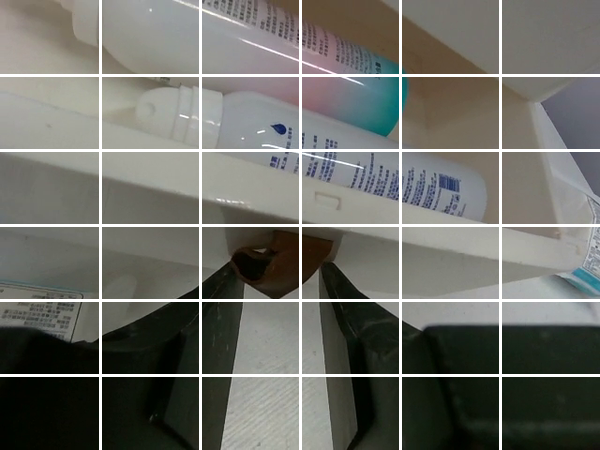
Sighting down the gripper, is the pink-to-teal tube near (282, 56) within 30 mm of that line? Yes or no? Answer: no
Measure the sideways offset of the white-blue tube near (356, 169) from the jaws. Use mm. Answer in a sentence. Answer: I'd say 30 mm right.
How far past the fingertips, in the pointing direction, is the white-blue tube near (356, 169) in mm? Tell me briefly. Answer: About 27 mm.
